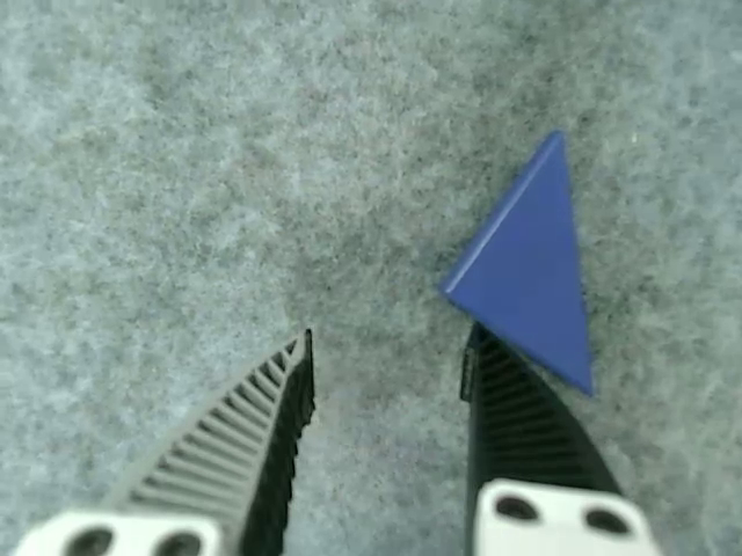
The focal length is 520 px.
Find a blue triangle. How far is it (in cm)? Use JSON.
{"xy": [514, 278], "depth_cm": 13.0}
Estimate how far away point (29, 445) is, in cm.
13.3
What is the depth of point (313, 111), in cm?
13.1
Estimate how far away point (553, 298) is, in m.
0.13
